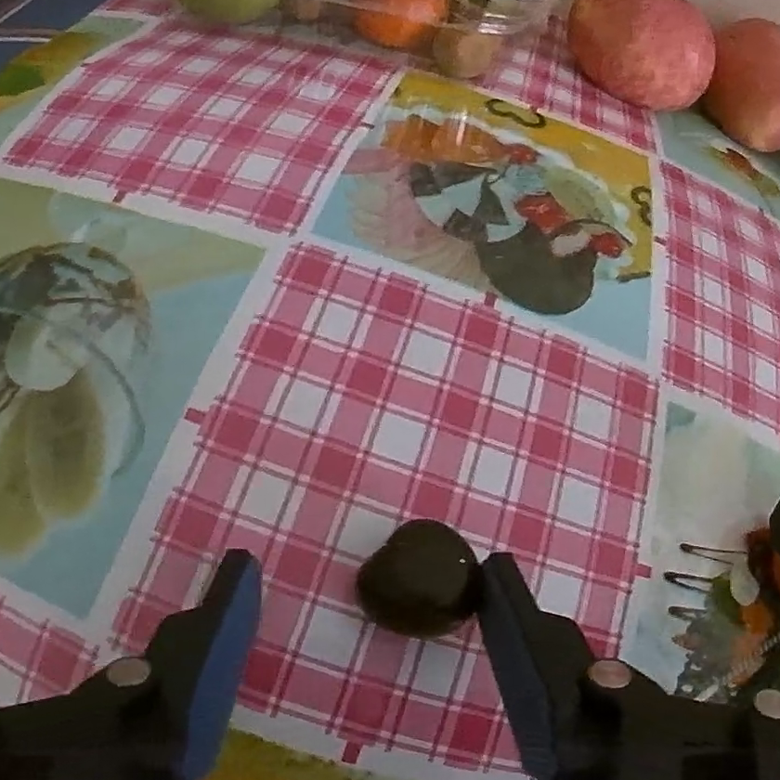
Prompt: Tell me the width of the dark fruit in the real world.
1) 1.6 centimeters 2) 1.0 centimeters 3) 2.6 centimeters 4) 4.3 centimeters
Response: 3) 2.6 centimeters

